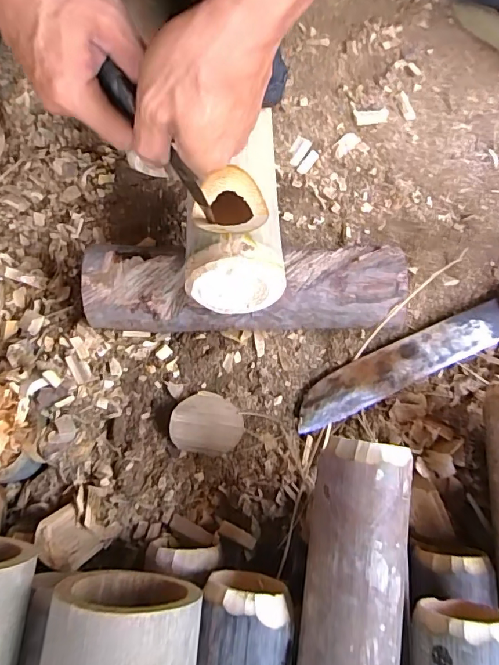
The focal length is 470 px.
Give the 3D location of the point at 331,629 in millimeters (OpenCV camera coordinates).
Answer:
(46, 166, 261)

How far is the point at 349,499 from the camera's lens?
0.271 m

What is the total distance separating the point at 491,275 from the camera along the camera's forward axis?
16.98 inches

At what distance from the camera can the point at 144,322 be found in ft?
1.323

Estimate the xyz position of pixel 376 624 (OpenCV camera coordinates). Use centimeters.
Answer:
(7.0, 16.1, 25.7)

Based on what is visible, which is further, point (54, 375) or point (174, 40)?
point (54, 375)

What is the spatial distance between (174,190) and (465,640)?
43.1 centimetres

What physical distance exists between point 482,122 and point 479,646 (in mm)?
464

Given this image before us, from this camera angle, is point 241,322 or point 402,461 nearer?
point 402,461

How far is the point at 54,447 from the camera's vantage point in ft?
1.210

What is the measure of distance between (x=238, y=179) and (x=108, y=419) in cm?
22.5

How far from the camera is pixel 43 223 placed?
47.0cm

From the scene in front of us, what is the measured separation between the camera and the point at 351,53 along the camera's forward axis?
0.508m

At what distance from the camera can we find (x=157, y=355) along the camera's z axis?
0.416 meters

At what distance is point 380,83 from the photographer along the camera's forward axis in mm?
498

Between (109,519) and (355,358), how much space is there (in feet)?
0.791

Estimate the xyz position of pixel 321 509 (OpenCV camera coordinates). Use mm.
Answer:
(44, 108, 284)

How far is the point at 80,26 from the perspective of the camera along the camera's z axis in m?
0.262

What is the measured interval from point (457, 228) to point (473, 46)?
230 millimetres

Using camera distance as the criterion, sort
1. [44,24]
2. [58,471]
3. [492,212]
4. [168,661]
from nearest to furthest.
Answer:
[168,661] < [44,24] < [58,471] < [492,212]

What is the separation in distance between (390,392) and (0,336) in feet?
1.155

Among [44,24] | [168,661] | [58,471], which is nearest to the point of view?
[168,661]

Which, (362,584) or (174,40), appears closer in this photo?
(174,40)
